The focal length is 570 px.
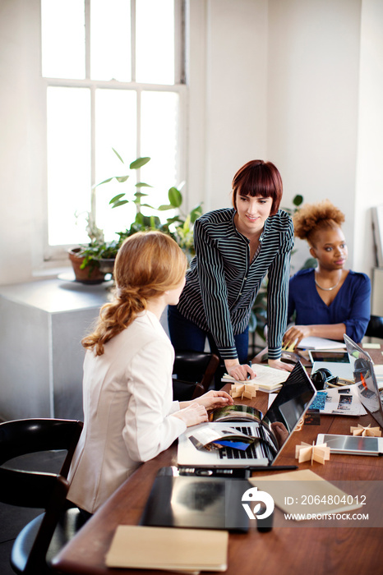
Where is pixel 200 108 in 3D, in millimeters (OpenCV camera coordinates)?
(70, -1324, 4223)

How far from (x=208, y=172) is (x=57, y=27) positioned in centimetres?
141

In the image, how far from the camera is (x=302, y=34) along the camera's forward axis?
3990mm

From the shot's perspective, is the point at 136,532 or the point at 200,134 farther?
the point at 200,134

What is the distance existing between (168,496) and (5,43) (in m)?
3.12

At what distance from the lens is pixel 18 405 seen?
3.26 m

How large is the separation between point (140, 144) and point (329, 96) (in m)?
1.35

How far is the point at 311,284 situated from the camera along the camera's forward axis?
284 cm

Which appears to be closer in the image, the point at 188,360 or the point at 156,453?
the point at 156,453

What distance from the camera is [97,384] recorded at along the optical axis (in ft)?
4.89

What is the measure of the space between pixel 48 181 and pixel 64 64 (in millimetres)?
783

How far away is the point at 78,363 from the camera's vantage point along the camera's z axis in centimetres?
305

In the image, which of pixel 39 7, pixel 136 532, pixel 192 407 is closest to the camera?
pixel 136 532

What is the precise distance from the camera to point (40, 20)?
3.62 meters

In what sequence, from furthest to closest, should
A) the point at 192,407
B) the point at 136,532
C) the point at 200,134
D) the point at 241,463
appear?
the point at 200,134 → the point at 192,407 → the point at 241,463 → the point at 136,532

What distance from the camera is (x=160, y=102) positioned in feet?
13.6

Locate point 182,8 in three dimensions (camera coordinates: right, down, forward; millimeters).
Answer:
(-68, -2011, 4109)

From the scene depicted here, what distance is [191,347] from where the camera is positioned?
259 centimetres

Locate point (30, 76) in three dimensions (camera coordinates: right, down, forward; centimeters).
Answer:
(-103, -135, 366)

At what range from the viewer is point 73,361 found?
3.03 metres

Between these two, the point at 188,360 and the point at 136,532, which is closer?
the point at 136,532

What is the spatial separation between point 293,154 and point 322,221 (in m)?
1.54

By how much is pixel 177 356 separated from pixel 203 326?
22 cm
